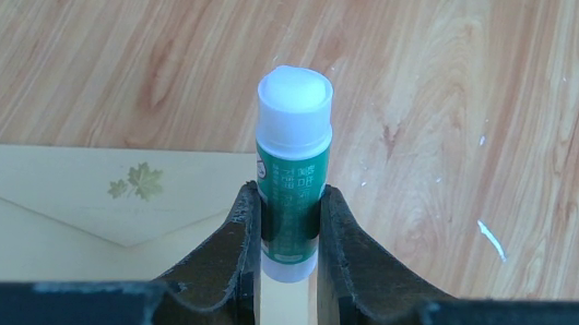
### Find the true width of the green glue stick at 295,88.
1.8 centimetres

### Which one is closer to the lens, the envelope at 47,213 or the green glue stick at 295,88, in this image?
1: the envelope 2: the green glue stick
2: the green glue stick

